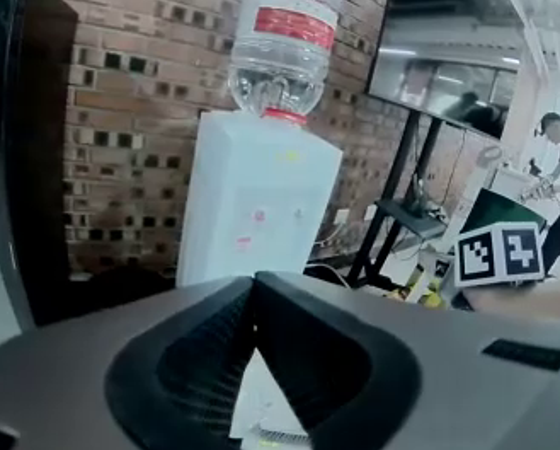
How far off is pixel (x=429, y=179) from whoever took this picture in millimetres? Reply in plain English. Somewhere near 1896 millimetres.
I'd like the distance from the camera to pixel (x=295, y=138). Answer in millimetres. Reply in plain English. Close to 552 millimetres.
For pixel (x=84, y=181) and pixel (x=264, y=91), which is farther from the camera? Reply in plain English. That's pixel (x=84, y=181).
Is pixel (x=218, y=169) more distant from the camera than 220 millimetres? yes
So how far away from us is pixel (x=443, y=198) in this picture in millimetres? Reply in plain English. I'd say 2256 millimetres.
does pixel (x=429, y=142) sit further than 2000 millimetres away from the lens no
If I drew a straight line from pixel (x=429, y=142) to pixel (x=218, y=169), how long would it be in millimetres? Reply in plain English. It comes to 1079 millimetres.
